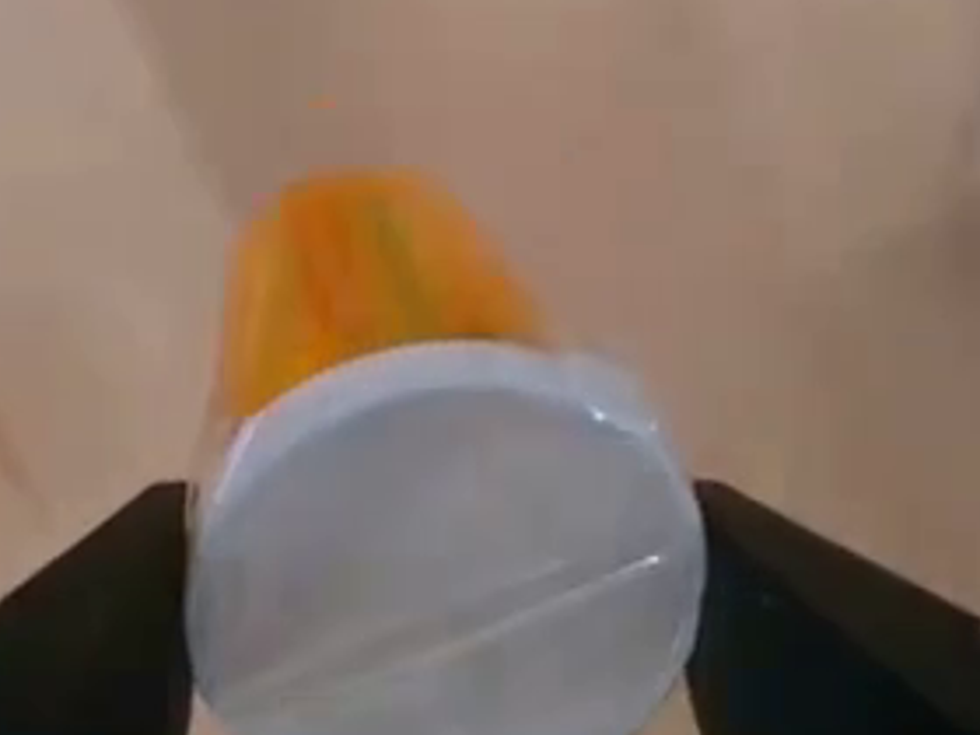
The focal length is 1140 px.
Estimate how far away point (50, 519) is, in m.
0.246
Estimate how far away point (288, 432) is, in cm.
8.8
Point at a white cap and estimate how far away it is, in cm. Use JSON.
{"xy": [449, 519], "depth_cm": 9.1}
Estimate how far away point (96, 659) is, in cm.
7.1
